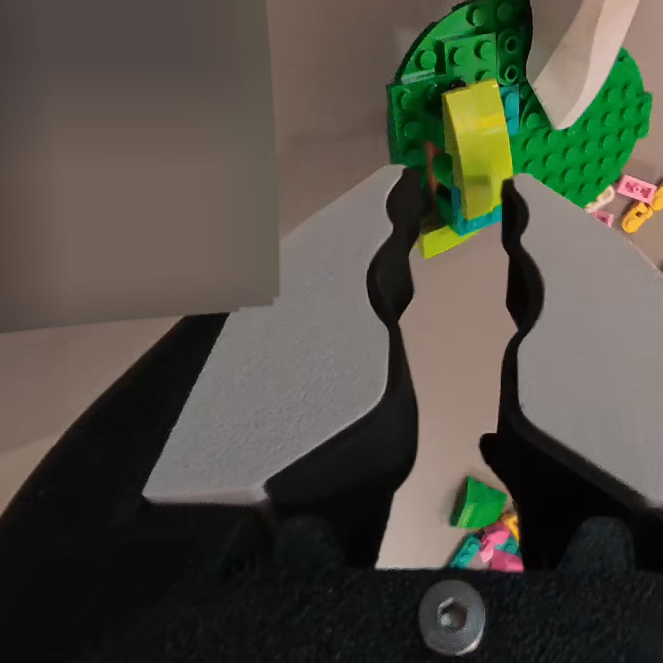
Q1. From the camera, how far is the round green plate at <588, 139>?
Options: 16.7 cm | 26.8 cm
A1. 16.7 cm

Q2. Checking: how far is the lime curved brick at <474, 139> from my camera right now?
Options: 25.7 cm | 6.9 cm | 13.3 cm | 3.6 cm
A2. 13.3 cm

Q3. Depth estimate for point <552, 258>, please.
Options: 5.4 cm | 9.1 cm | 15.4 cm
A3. 9.1 cm

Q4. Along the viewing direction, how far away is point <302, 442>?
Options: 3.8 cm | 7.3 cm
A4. 7.3 cm

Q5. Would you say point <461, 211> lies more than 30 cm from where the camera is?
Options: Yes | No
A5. No

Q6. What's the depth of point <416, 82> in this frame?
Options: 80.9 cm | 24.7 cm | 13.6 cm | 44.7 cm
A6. 13.6 cm

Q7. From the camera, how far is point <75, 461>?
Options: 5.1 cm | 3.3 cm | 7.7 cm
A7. 7.7 cm

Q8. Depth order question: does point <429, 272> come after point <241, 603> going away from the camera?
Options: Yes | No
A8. Yes

